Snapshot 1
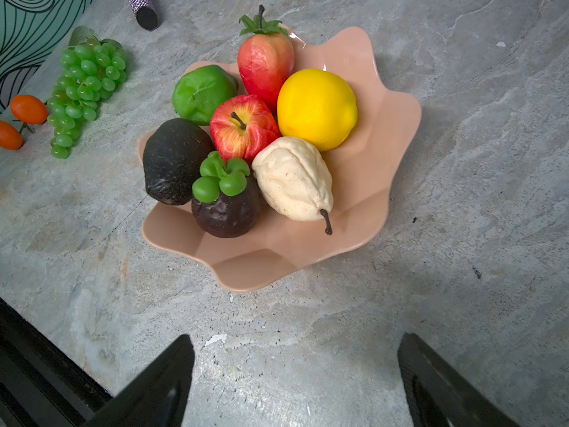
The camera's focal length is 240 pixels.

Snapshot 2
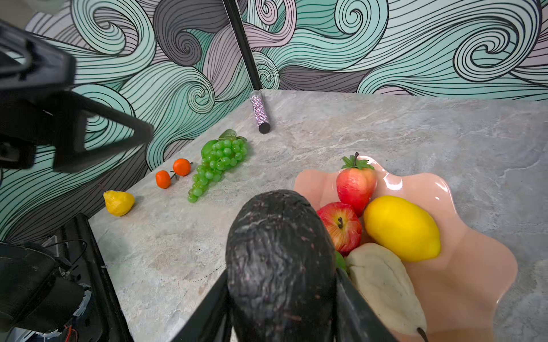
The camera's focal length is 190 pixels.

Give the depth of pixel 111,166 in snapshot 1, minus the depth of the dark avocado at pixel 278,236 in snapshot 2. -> 10.8 inches
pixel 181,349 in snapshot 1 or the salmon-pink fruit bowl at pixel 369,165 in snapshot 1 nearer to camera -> Pixel 181,349 in snapshot 1
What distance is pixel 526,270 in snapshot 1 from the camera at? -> About 7.0 inches
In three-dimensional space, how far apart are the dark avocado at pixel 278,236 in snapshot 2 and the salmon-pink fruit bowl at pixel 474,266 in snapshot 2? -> About 9.1 inches
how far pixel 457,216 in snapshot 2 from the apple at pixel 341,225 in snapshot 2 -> About 5.2 inches
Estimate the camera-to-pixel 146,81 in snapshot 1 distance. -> About 15.8 inches
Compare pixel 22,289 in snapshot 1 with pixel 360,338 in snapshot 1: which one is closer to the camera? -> Pixel 360,338 in snapshot 1
